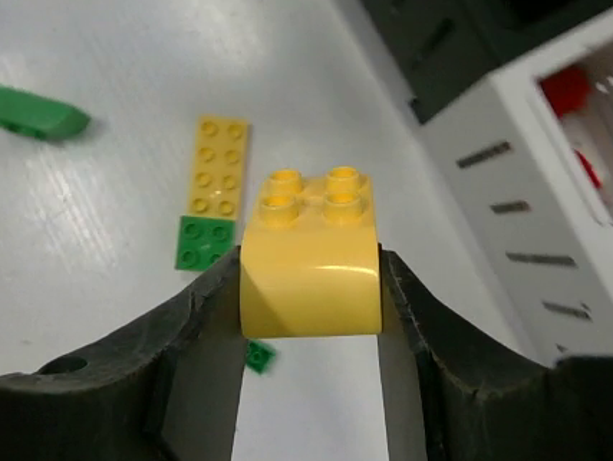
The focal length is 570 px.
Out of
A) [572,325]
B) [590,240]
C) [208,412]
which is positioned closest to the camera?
[208,412]

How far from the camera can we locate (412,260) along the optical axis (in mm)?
368

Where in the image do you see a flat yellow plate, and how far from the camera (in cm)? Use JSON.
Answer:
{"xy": [220, 165], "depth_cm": 35.3}

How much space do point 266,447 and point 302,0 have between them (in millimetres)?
288

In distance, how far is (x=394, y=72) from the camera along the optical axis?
37.0 centimetres

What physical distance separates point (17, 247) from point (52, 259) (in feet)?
0.072

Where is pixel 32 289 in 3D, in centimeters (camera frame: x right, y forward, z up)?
(-16.7, 35.3, -3.5)

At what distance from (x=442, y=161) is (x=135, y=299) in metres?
0.211

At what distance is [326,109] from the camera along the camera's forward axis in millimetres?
367

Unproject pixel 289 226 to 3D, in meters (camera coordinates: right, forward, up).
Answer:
(-0.004, 0.141, 0.001)

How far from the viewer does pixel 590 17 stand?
9.58 inches

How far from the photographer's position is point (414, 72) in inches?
13.01

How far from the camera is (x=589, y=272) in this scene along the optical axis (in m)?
0.250

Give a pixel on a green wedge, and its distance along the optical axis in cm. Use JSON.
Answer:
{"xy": [35, 114], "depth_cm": 32.5}

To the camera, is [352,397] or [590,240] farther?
[352,397]

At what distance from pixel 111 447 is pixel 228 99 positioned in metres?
0.322

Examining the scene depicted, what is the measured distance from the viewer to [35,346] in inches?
13.88

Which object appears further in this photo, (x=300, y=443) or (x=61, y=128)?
(x=300, y=443)

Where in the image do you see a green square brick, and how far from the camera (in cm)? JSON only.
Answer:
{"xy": [206, 241], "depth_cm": 33.3}

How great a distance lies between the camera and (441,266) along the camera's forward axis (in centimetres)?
36.9
